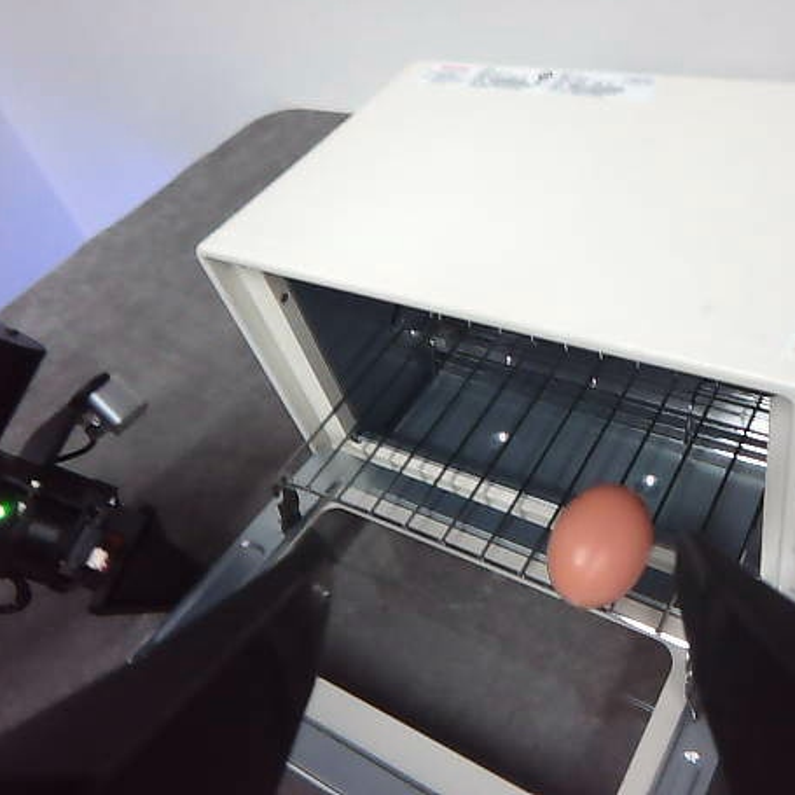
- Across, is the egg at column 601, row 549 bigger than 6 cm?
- No.
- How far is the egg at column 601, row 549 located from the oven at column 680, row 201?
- 15.5 cm
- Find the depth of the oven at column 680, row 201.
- The depth is 34.5 cm.
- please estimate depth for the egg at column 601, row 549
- 33.8 cm or so.
